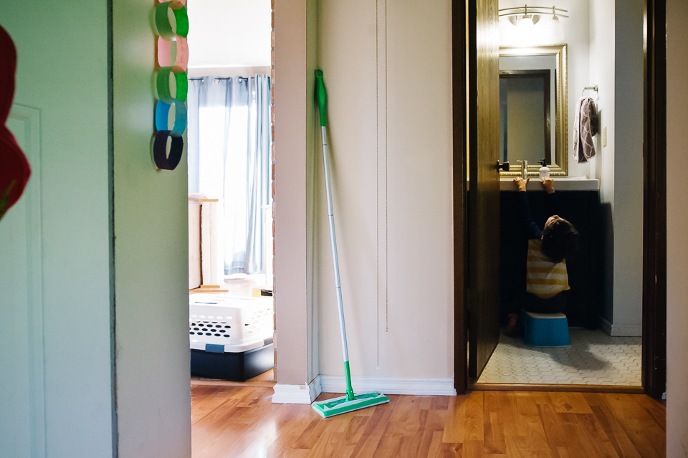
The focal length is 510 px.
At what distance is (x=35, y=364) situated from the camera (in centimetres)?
69

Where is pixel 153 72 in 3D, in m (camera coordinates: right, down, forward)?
(-0.36, -0.30, 0.96)

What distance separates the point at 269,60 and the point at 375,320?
3.98 metres

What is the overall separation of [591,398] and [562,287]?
2.96 feet

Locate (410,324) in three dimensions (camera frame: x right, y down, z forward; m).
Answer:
(0.27, 0.39, 2.11)

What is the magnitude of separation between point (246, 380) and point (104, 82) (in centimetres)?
173

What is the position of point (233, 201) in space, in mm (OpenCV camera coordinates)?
(-1215, -299, 5594)

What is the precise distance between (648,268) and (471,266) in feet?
2.27

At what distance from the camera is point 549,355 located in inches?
105

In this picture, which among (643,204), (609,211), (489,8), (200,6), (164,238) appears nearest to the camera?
(164,238)

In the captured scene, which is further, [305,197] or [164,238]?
[305,197]

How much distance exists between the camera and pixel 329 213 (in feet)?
6.68

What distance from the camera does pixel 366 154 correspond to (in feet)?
6.95

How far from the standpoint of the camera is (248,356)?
7.48 feet

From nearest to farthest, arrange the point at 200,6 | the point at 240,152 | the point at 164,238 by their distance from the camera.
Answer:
the point at 164,238, the point at 200,6, the point at 240,152

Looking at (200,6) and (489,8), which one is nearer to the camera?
(489,8)

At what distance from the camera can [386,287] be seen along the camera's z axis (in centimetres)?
212

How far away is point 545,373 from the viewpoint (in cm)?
232

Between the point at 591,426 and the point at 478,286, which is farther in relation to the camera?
the point at 478,286

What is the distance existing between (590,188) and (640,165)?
31cm

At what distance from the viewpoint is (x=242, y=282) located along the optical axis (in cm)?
507

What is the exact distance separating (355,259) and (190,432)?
1.12 meters

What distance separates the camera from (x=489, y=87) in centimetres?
246
